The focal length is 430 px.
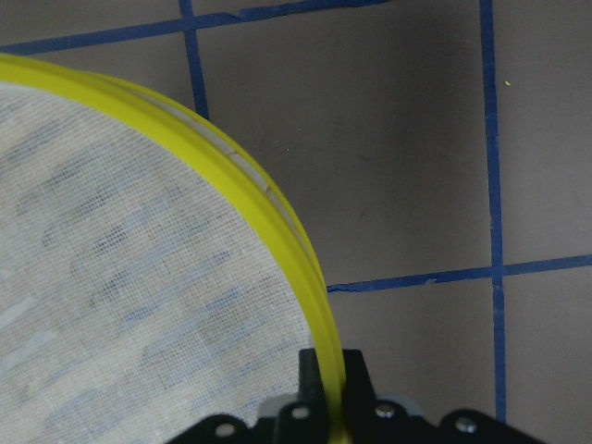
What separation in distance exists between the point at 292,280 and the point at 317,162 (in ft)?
0.824

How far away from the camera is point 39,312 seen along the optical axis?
0.166 m

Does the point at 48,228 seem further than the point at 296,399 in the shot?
Yes

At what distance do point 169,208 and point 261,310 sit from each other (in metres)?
0.051

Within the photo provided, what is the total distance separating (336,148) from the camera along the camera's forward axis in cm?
36.3

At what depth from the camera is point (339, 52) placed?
1.139 feet

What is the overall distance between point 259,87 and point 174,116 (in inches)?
9.70

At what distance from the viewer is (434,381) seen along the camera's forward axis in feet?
1.331

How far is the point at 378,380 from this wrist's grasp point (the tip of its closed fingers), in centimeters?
27.0

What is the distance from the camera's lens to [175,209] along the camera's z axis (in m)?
0.156

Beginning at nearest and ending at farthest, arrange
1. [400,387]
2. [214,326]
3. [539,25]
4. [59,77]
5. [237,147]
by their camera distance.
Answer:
[59,77] < [237,147] < [214,326] < [539,25] < [400,387]

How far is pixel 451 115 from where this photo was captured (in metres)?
0.356

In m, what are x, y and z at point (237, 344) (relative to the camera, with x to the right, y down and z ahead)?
(-0.024, 0.048, 0.167)

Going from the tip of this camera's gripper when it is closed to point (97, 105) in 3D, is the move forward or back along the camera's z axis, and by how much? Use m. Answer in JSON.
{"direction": "back", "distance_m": 0.046}

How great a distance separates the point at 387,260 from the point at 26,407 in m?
0.286

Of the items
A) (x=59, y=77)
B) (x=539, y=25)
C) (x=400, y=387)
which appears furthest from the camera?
(x=400, y=387)

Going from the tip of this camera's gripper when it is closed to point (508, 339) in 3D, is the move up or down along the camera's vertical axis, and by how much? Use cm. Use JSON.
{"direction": "down", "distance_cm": 5.0}

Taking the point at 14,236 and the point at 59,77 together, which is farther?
the point at 14,236

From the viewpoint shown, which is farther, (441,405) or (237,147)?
(441,405)

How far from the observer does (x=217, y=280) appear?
162mm

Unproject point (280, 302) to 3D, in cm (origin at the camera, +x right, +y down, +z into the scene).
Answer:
(-0.6, 3.0, 16.0)

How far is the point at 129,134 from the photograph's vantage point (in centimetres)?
14.4

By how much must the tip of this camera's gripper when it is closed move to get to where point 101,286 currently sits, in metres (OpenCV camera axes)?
(-0.087, -0.033, 0.005)

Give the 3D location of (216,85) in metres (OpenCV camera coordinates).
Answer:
(-0.067, -0.112, 0.353)

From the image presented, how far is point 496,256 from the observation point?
0.381 metres

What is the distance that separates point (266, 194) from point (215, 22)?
27.2 centimetres

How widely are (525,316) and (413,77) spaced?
0.238m
